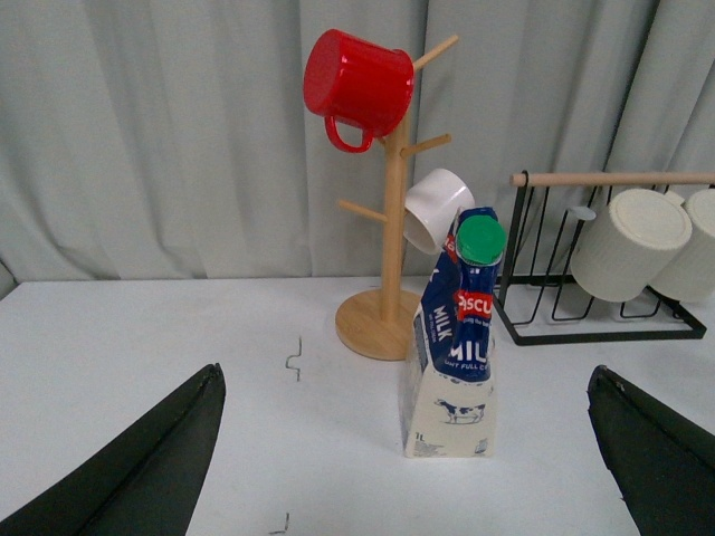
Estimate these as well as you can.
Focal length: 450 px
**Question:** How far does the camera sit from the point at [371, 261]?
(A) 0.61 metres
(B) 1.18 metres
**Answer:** (A)

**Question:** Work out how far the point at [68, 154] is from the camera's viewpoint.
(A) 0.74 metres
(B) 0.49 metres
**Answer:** (B)

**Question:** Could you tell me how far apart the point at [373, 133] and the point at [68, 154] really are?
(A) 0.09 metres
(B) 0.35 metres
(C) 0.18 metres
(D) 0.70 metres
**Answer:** (B)

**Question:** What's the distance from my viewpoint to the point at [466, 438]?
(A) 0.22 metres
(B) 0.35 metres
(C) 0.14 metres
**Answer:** (B)

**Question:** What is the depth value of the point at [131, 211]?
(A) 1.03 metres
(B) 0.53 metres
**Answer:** (B)

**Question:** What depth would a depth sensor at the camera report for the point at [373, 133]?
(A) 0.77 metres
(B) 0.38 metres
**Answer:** (B)

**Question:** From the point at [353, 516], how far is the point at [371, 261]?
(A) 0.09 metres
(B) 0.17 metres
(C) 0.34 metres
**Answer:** (C)

